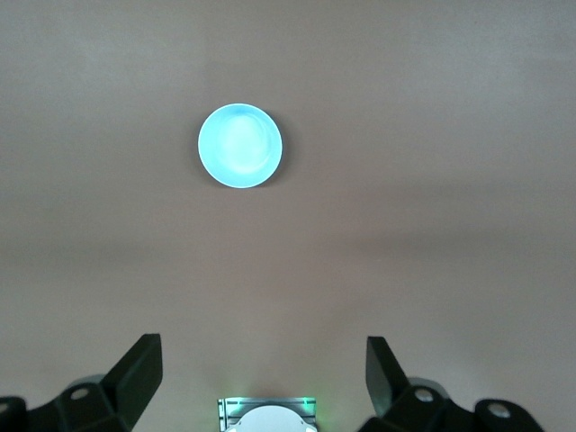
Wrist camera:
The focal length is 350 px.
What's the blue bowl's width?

About 12.2 centimetres.

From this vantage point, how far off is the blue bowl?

53.7 centimetres from the camera.

